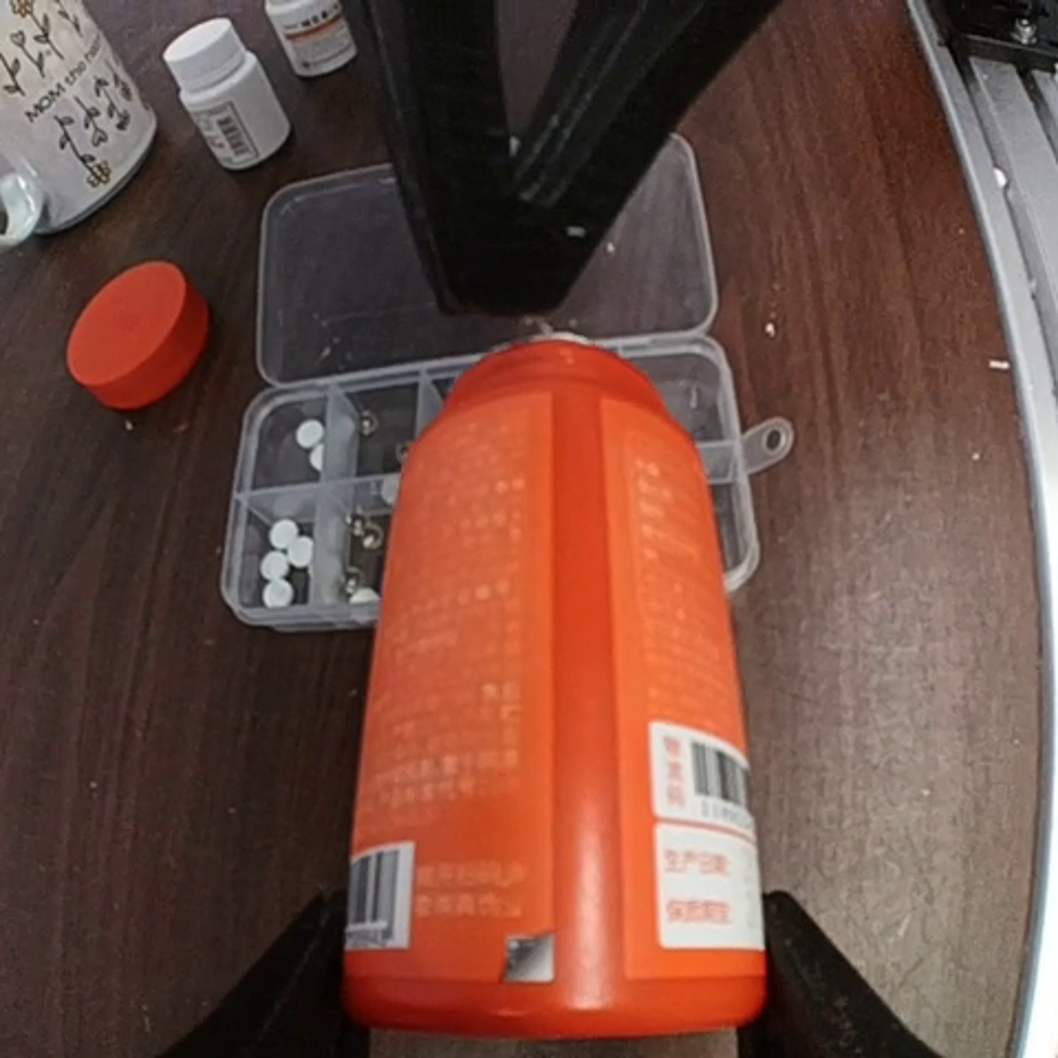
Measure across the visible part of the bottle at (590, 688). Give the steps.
Physical size: about 4.6 cm
Edges: (371, 688), (737, 688)
Size in pixels = 737 - 371 = 366 px
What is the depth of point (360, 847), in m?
0.08
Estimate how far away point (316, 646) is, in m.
0.18
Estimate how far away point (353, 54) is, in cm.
27.6
